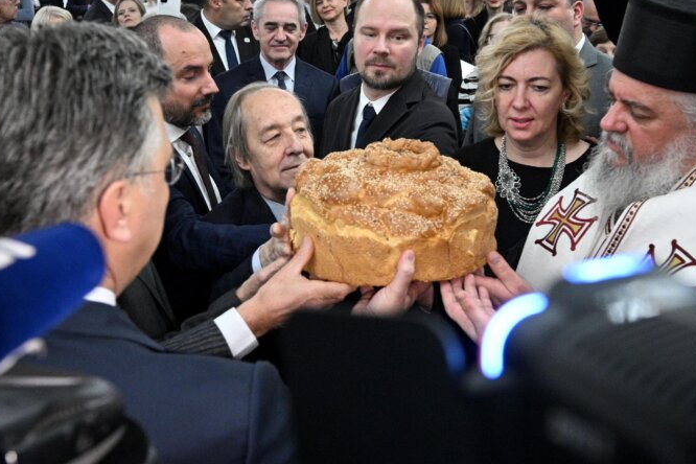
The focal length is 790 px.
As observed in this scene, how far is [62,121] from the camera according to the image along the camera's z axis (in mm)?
1091

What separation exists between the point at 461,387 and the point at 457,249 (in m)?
1.21

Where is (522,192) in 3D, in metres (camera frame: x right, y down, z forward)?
(0.59, -0.13, 2.68)

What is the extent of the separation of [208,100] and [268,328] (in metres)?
1.59

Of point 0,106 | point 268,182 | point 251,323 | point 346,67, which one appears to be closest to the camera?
point 0,106

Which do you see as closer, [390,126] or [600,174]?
[600,174]

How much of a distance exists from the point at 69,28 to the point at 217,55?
4.61m

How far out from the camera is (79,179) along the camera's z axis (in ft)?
3.64

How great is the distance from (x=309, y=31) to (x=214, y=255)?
459cm

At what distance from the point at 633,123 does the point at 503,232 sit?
752mm

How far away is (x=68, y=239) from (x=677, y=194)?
1.49m

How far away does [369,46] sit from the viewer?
11.2ft

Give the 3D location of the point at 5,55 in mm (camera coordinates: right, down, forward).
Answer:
(-486, -250, 1110)

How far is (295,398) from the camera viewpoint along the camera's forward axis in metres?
0.78

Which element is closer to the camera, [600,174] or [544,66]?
[600,174]

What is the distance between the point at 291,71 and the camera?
14.7 ft

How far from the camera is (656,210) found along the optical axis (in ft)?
5.87

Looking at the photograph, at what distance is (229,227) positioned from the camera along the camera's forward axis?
2423 millimetres

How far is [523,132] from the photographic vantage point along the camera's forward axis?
107 inches

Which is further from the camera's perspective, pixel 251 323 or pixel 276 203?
pixel 276 203

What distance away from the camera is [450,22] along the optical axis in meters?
5.97

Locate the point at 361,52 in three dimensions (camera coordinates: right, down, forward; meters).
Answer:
(0.06, -0.79, 3.44)

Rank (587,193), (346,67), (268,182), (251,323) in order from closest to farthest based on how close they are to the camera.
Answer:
(251,323) → (587,193) → (268,182) → (346,67)
